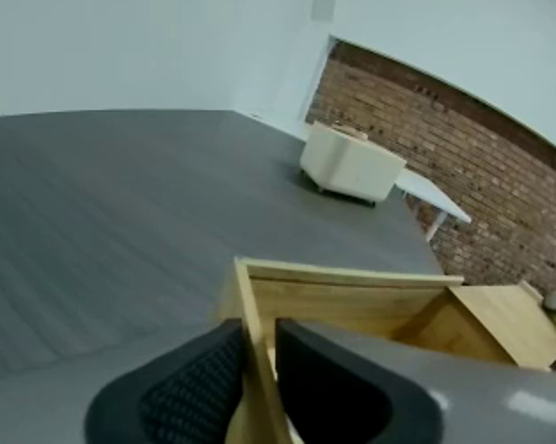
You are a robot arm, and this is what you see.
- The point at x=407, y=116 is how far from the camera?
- 1.741 m or so.
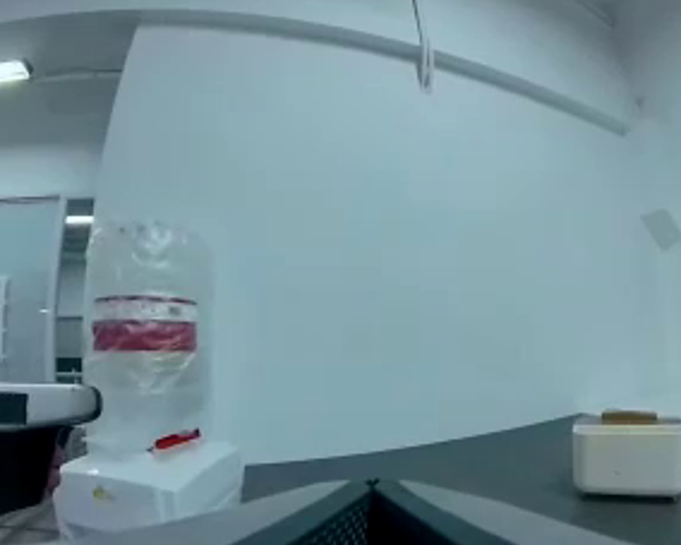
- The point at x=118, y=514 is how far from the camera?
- 0.483 m or so.
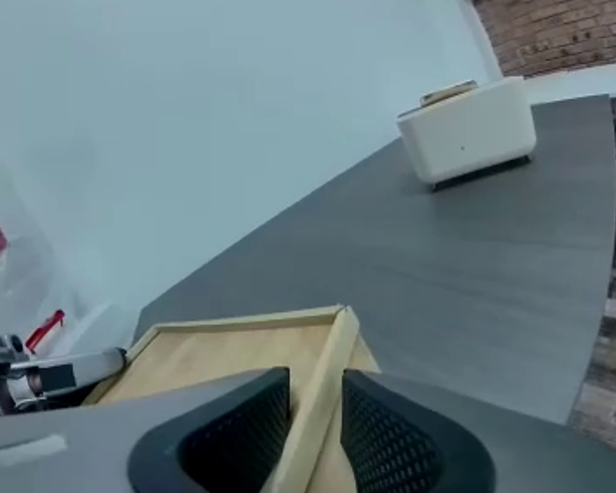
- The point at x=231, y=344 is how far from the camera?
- 0.156 m or so.
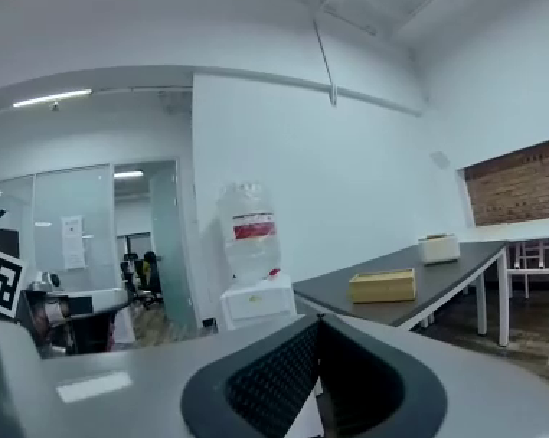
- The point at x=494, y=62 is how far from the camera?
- 1.077 m or so.
